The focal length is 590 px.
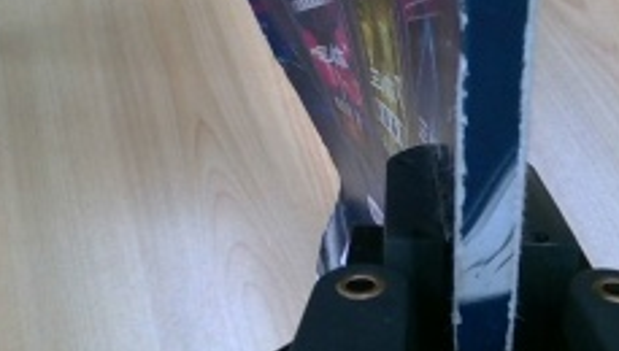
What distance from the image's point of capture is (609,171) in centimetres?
27.0

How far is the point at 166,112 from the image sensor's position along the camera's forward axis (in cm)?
34.3

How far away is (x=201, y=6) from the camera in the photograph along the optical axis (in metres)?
0.37

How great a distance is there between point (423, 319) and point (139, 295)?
23.9cm

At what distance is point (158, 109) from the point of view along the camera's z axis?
345 mm

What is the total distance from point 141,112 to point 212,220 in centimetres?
8.3

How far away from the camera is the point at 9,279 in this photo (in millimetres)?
316

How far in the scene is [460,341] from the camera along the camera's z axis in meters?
0.07

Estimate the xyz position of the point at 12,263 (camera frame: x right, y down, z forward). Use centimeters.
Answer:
(-14.6, 4.4, 32.0)

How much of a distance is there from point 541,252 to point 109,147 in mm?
299

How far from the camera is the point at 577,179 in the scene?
272mm

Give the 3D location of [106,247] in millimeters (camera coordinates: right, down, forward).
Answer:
(-99, 36, 313)

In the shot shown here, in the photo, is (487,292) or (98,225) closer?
(487,292)

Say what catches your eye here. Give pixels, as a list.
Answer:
- magazine (431, 4)

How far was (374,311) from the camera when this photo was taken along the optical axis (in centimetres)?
7.0

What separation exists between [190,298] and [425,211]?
0.22 m

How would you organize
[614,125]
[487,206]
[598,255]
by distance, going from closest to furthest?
[487,206]
[598,255]
[614,125]

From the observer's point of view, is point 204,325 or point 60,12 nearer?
point 204,325
